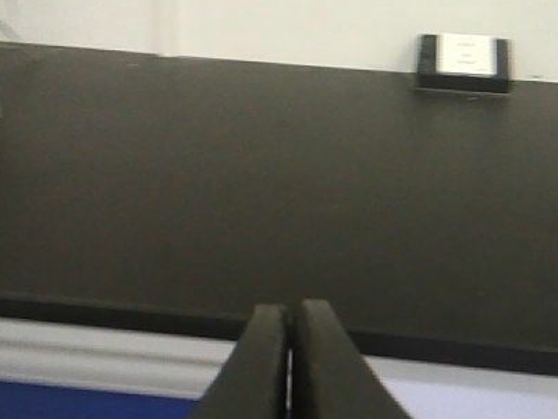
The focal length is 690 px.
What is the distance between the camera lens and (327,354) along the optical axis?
0.097 meters

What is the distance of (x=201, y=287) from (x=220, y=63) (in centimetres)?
68.8

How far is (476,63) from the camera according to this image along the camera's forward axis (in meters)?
1.077

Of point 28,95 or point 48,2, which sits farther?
point 48,2

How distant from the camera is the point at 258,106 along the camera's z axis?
38.51 inches

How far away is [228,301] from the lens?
547 mm

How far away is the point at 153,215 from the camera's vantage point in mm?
668

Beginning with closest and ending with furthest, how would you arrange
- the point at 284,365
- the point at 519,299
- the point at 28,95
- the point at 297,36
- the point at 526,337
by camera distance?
the point at 284,365, the point at 526,337, the point at 519,299, the point at 28,95, the point at 297,36

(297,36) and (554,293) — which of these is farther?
(297,36)

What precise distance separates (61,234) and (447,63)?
0.696 meters

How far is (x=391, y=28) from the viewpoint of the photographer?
1.139 meters

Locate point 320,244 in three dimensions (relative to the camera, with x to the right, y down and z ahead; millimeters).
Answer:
(38, 32, 631)

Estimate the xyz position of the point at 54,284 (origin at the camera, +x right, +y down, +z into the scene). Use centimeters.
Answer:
(-17.9, 6.0, 55.8)

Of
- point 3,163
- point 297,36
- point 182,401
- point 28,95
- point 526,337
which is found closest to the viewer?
point 526,337

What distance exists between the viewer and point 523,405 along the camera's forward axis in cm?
53.6

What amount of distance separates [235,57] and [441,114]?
0.404m

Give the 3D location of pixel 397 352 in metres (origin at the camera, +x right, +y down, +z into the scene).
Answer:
(0.086, 0.104, 0.505)

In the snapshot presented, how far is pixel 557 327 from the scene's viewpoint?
53.0cm

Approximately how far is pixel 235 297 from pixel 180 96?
1.716 feet

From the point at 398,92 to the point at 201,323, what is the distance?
0.635 meters

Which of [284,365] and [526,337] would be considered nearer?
[284,365]

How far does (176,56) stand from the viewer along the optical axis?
1.201m

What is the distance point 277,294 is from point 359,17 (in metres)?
0.714
